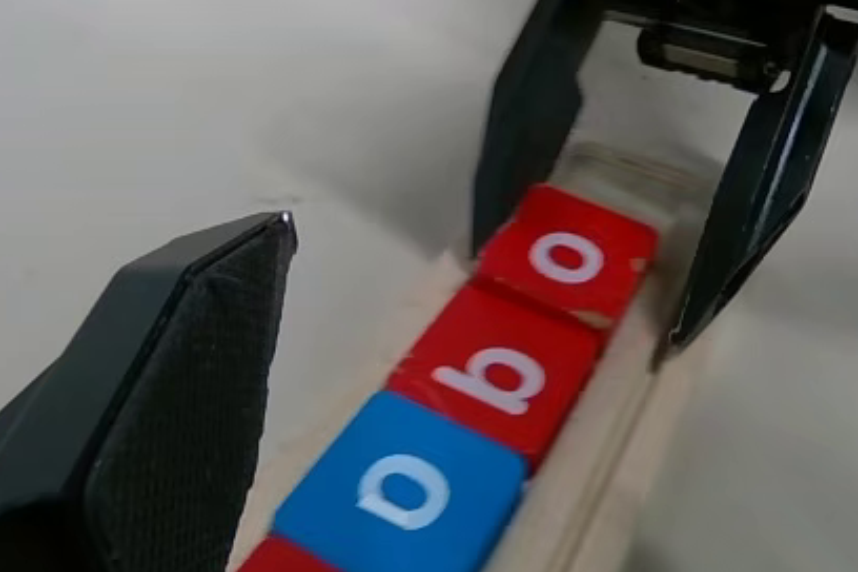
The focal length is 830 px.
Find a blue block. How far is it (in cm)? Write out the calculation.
Location: (406, 505)
Edges: (325, 452), (491, 550)
Size in pixels = √((491 - 325)² + (550 - 452)²) = 193 px
Real size ≈ 3.2 cm
Distance from the camera = focal length × real size / size in pixels = 830 × 3.2 / 193 = 13.8 cm
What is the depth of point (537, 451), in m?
0.143
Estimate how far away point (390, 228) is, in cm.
20.2
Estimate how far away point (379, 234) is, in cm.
20.0
